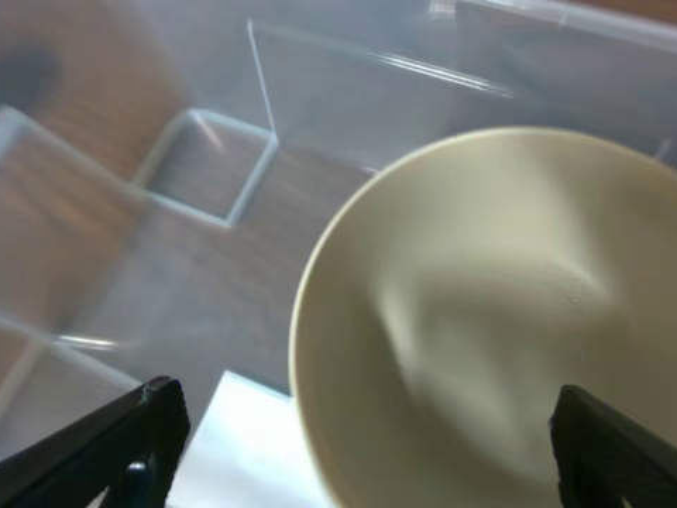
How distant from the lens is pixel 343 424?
0.538 feet

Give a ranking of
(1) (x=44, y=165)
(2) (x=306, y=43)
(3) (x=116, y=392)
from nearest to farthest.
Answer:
(2) (x=306, y=43)
(1) (x=44, y=165)
(3) (x=116, y=392)

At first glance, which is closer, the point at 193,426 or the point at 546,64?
the point at 546,64

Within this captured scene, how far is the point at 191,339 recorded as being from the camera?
0.876ft

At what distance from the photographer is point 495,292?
0.189 meters

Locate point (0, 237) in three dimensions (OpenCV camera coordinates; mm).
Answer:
(-159, -8, 223)

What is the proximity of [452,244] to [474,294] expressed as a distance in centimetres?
2.4

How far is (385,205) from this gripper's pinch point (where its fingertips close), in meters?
0.094

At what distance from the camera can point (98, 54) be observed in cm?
24.2

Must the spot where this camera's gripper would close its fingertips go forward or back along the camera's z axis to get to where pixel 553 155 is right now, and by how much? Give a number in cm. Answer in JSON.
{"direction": "forward", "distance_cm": 6.7}

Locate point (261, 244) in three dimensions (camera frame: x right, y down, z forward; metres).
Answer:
(-0.046, -0.005, 0.279)

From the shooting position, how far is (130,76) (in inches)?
10.82

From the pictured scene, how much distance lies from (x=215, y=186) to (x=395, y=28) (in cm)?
16.4

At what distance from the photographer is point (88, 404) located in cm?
26.3

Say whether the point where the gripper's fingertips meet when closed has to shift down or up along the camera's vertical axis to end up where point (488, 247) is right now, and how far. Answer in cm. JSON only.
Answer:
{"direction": "up", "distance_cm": 3.7}

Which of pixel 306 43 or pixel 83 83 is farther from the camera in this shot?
pixel 83 83

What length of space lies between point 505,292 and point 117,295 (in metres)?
0.224

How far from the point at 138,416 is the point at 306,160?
231 millimetres

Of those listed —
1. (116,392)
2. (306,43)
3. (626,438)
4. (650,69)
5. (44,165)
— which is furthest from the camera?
(116,392)

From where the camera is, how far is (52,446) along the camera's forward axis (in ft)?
0.219

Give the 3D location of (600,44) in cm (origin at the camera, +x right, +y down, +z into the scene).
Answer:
(8.7, -6.9, 14.5)

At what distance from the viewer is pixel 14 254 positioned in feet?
0.765

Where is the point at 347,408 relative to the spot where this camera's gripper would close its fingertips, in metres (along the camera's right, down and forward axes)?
(-0.001, 0.022, 0.073)

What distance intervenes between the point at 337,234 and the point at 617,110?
11.2cm

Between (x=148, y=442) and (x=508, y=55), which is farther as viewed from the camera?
(x=508, y=55)

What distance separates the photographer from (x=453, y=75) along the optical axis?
185 mm

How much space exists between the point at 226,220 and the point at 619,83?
0.718ft
